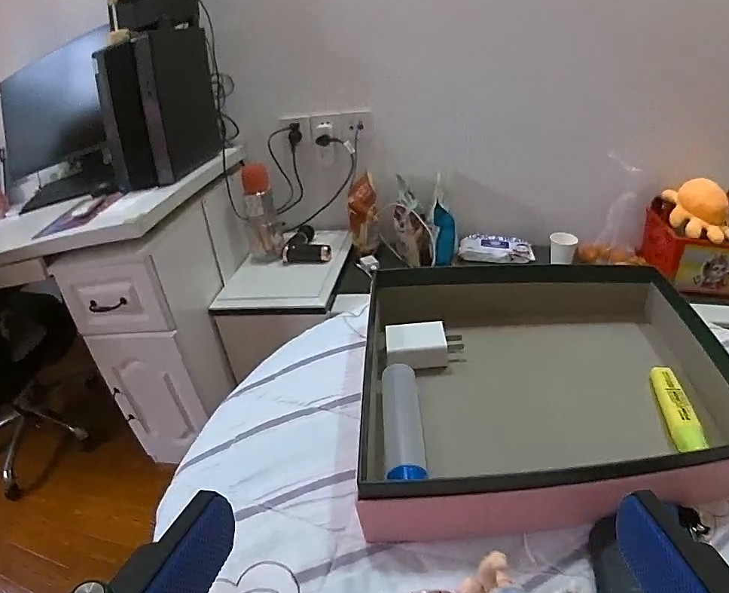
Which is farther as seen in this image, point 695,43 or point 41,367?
point 41,367

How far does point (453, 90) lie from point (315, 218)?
524 millimetres

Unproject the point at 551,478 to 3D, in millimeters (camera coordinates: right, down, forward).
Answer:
(99, 95, 219)

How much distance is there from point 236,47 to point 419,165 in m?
0.61

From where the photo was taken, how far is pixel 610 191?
1.13 m

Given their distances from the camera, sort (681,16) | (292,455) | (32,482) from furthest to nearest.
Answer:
(32,482) → (681,16) → (292,455)

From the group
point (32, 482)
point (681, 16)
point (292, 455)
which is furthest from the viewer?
point (32, 482)

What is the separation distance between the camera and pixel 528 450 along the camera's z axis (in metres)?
0.29

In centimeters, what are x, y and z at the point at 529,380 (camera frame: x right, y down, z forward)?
(13.3, 6.6, 35.5)

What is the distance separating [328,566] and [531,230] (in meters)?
1.16

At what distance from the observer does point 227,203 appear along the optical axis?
3.841 ft

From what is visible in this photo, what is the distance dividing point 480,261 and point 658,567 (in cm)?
117.6

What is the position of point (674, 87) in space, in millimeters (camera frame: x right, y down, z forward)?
(786, -595, 941)

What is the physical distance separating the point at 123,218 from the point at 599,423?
2.883 feet

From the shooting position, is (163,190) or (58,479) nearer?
(163,190)

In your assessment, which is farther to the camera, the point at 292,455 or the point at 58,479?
the point at 58,479

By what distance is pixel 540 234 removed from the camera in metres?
1.23

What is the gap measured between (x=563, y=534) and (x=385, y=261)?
1.02 metres

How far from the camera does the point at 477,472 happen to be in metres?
0.28

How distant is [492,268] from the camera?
41.4 centimetres

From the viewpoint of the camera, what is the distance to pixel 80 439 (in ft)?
4.20

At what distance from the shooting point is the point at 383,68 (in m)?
1.10

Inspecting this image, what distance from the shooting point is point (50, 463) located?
1.24 m
